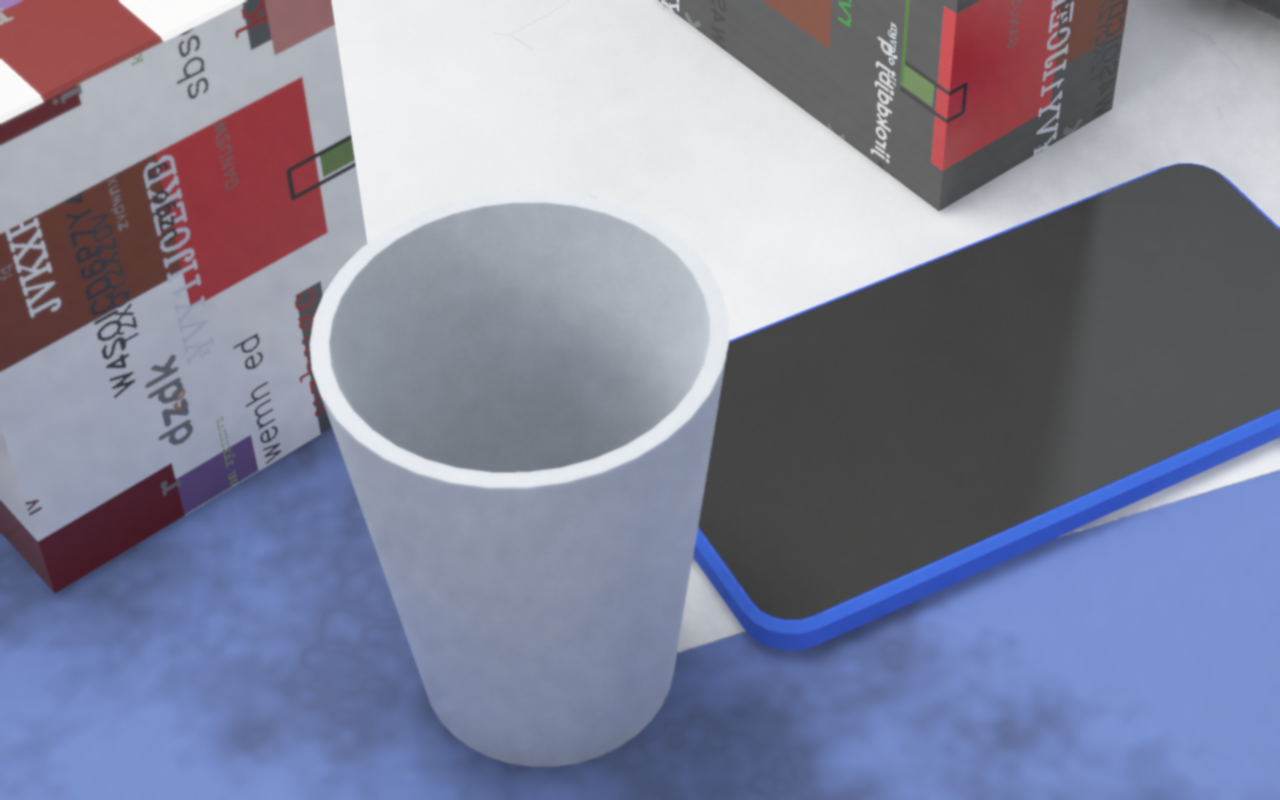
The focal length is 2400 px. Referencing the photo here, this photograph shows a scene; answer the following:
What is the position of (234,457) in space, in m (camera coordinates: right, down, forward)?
(-0.081, 0.011, 0.480)

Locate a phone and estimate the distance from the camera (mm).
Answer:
(989,402), 485 mm

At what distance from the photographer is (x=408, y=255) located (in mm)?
408

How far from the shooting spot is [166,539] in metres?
0.477

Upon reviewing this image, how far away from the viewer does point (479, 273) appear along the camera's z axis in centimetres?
41.8

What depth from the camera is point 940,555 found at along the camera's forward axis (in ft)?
1.503

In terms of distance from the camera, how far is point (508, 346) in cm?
42.9

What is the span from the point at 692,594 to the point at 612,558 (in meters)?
0.078

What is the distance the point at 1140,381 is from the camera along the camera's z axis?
1.600 ft

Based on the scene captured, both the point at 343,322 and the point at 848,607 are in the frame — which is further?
the point at 848,607

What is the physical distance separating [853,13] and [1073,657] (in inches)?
6.13

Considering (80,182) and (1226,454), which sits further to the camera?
(1226,454)

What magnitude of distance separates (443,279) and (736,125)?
0.523 ft

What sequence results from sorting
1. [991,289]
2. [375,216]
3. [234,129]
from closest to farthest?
[234,129] → [991,289] → [375,216]

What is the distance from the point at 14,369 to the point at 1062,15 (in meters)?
0.237

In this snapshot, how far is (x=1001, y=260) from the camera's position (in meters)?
0.513

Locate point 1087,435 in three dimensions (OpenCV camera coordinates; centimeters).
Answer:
(8.9, 0.7, 47.8)

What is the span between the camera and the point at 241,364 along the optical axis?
0.465 metres
